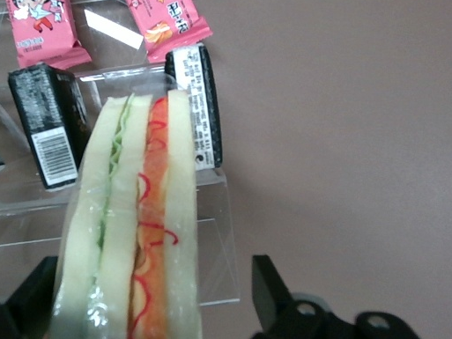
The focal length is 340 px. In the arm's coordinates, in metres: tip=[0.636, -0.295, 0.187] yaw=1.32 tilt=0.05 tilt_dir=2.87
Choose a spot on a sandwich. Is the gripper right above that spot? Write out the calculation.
Sandwich: pixel (134, 232)
Going straight down, the gripper lands at: (160, 260)
Error right in the image: about -0.008 m
Error up in the image: about 0.020 m
Image right, in the arm's axes = (cos(yaw), sin(yaw)) = (cos(1.32), sin(1.32)) = (0.248, 0.969)
Image up, in the arm's axes = (-sin(yaw), cos(yaw)) = (-0.969, 0.248)
Move = error right * image right + error up * image up = -0.008 * (0.248, 0.969) + 0.020 * (-0.969, 0.248) = (-0.021, -0.003) m
Target = tip + move = (0.636, -0.295) + (-0.021, -0.003) = (0.615, -0.298) m
Distance to move = sqrt((-0.021)^2 + (-0.003)^2) = 0.021 m
Lined up (within 0.02 m)? 0.021 >= 0.02, so no
